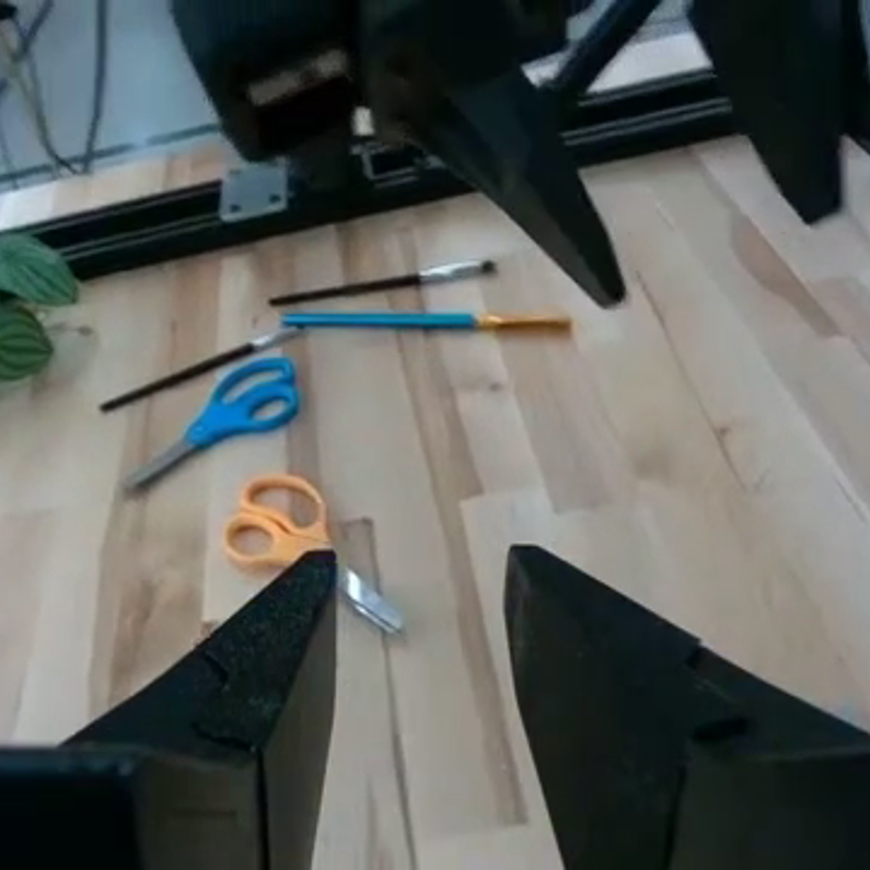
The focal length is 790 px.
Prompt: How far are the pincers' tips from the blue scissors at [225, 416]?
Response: The gap between the jaw tips and the blue scissors at [225, 416] is about 36.1 centimeters.

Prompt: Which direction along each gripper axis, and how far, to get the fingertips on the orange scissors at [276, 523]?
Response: Using the gripper's own axes, the move from the fingertips to the orange scissors at [276, 523] is 5.0 centimeters to the left, 11.9 centimeters down and 26.4 centimeters forward.

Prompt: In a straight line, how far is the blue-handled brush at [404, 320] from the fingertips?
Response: The gap between the jaw tips and the blue-handled brush at [404, 320] is about 39.0 centimeters.

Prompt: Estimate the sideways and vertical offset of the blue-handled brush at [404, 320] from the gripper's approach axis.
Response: To line the gripper up with the blue-handled brush at [404, 320] in its own frame, it should move 2.1 centimeters to the right and 4.0 centimeters down.

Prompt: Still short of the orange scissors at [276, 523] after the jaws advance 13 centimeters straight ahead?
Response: Yes.

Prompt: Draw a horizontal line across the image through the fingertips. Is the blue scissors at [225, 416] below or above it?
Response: In the image, the blue scissors at [225, 416] is above the fingertips.

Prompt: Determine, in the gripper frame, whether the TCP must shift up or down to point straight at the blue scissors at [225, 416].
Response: In the end effector's frame, the vertical direction toward the blue scissors at [225, 416] is down.

